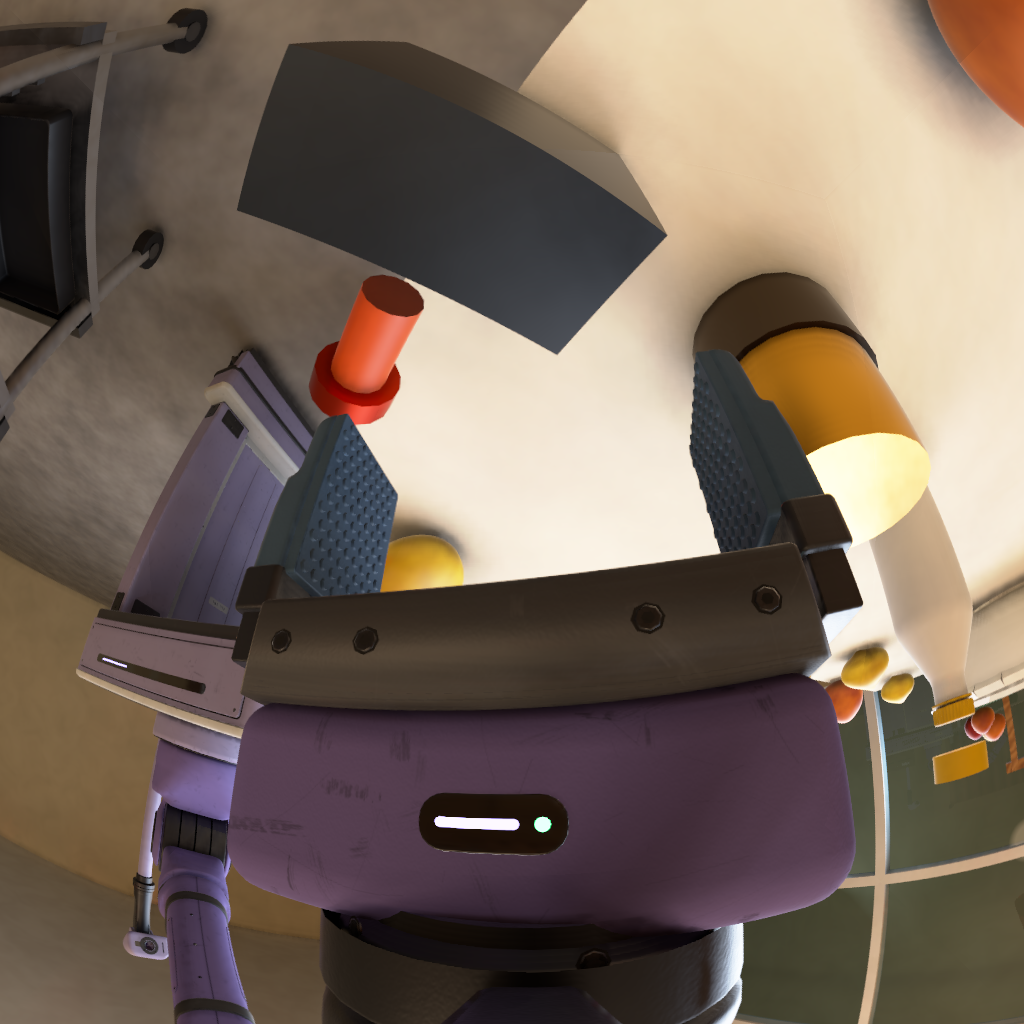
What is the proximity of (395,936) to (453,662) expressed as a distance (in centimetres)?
4.1

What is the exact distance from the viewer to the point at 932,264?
6.47 inches

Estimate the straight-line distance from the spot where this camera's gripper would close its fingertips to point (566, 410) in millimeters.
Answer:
185

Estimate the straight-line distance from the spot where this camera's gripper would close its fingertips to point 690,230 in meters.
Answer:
0.159

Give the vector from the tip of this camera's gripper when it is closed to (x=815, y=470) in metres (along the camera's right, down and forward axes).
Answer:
(0.117, 0.007, 0.028)

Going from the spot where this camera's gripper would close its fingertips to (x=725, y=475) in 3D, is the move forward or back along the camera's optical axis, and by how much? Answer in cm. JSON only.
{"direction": "back", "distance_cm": 3.0}

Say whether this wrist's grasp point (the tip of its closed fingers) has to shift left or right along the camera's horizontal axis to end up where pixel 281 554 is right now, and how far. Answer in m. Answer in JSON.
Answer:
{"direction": "left", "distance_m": 0.055}

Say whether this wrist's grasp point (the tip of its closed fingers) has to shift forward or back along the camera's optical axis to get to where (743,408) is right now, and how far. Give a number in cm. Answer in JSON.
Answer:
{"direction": "back", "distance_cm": 3.9}

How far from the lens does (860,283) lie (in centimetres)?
19.1

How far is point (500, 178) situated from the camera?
9.4 cm

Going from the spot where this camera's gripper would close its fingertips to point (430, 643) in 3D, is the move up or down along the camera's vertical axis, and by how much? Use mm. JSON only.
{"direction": "down", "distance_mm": 43}

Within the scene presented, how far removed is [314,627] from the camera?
0.239ft

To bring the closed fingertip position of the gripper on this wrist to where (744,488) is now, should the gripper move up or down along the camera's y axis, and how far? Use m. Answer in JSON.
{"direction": "down", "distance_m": 0.019}

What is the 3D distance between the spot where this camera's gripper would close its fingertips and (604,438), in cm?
20.8

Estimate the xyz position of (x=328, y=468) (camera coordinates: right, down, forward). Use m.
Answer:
(-0.046, -0.011, 0.110)

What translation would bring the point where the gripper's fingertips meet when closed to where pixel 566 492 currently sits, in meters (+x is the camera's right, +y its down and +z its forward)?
(0.041, 0.007, 0.252)

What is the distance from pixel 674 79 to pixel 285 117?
0.163 metres

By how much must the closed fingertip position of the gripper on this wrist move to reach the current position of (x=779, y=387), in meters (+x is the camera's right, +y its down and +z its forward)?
(0.112, -0.031, 0.043)

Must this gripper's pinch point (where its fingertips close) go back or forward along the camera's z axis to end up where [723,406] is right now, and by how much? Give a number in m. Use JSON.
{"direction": "back", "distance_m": 0.037}

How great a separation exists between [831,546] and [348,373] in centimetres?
19.0
